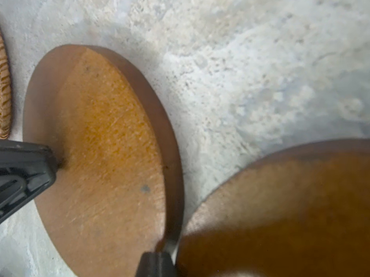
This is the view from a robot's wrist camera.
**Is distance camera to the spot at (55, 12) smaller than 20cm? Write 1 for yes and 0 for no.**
1

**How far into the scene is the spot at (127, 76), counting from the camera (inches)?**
roughly 3.7in

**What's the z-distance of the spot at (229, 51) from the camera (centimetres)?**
roughly 7.9cm

